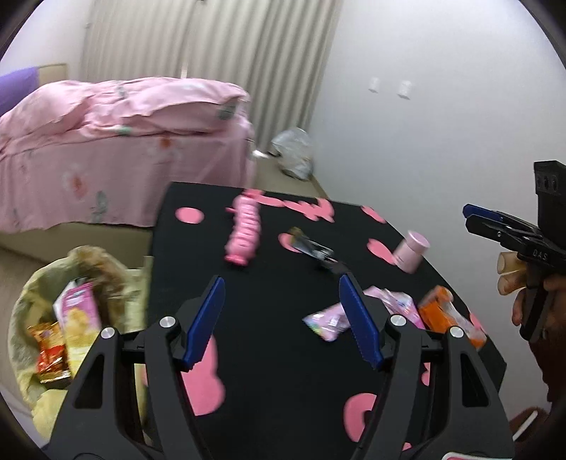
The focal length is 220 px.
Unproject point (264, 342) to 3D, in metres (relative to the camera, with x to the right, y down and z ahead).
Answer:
(-0.015, 0.110, 0.183)

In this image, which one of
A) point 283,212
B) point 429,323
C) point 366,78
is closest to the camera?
point 429,323

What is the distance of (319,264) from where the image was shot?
30.4cm

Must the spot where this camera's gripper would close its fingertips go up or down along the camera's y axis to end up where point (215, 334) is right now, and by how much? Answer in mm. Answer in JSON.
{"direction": "down", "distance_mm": 65}

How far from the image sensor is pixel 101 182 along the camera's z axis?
16.66 inches

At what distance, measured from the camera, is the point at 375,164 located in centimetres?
108.8

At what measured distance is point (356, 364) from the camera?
0.593 ft

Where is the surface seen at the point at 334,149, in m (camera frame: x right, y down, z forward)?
(0.414, -0.589, 1.575)

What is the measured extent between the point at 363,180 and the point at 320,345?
116.7cm

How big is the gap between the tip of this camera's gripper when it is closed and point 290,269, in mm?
155

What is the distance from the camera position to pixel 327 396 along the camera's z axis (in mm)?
146

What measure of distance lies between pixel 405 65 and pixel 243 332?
128.1cm

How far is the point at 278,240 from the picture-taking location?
331 millimetres

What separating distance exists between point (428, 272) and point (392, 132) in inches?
33.08

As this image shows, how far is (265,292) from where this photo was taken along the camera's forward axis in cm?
23.8

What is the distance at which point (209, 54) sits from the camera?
5.085ft

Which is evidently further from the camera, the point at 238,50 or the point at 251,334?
the point at 238,50

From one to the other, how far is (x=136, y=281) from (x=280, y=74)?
2.257 metres

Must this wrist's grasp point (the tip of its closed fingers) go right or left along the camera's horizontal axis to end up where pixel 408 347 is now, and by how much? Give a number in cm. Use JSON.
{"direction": "right", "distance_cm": 4.4}

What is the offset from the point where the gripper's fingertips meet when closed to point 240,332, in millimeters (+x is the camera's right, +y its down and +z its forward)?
(-38, 66, 54)

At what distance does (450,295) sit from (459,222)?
0.521m

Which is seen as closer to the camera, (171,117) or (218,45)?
(171,117)

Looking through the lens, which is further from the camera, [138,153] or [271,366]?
[138,153]

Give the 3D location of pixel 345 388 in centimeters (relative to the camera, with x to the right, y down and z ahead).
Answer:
(6.2, 15.4, 15.6)

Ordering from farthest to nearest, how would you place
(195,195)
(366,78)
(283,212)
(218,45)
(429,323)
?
(218,45), (366,78), (283,212), (195,195), (429,323)

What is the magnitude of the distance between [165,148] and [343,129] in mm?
1349

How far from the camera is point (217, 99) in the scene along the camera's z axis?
1.234 ft
